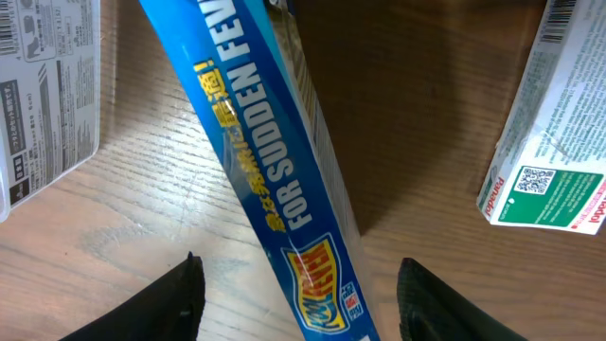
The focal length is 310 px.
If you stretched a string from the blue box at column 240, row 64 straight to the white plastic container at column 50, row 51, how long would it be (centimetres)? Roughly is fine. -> 12 cm
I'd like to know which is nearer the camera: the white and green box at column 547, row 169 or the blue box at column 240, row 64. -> the blue box
